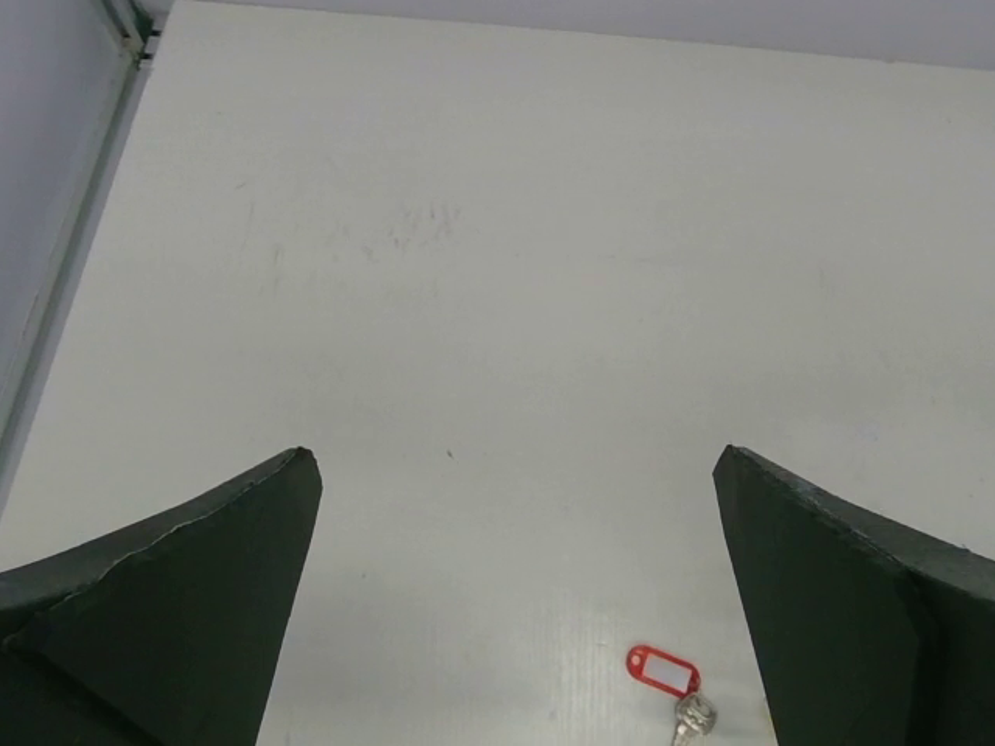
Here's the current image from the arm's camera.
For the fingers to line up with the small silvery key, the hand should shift 4.2 inches to the right.
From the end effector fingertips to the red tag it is 13.3 inches.
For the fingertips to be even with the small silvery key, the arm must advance 1.2 inches.
